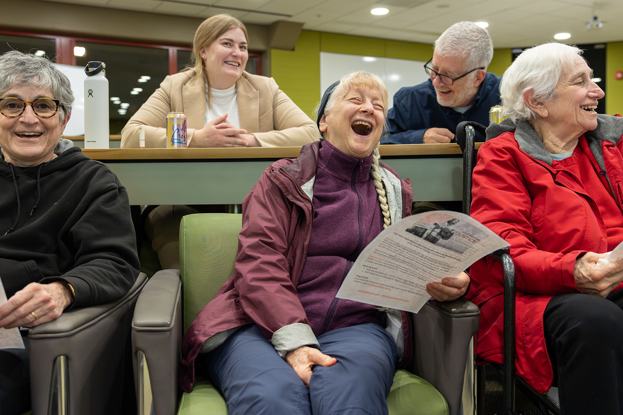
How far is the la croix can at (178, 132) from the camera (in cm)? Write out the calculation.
Opposite edges: (176, 111), (176, 147)
Actual span ~ 14.0 cm
Apparent span = 147 - 111 = 36 px
Focal length ~ 510 px
Distance = focal length * actual span / apparent span = 510 * 14.0 / 36 = 198.3 cm
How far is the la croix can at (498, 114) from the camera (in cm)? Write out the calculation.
Opposite edges: (489, 117), (507, 117)
Actual span ~ 7.9 cm
Apparent span = 507 - 489 = 18 px
Distance = focal length * actual span / apparent span = 510 * 7.9 / 18 = 223.8 cm
